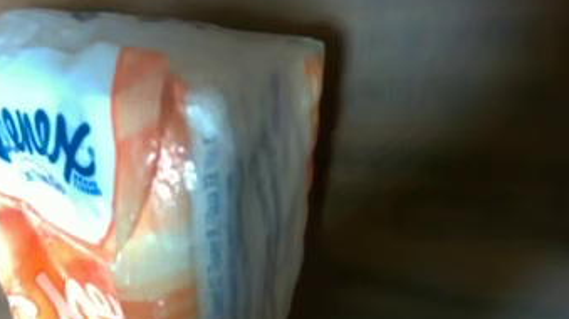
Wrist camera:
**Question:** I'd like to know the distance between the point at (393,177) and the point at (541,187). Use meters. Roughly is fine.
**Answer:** The distance is about 0.02 m.

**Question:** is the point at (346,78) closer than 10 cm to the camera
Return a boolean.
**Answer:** true

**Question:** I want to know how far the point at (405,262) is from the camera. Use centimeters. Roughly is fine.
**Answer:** Roughly 8 cm.

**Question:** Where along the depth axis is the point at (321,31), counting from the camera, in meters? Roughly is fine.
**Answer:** 0.07 m from the camera.

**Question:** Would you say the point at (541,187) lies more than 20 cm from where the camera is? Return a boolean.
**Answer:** false

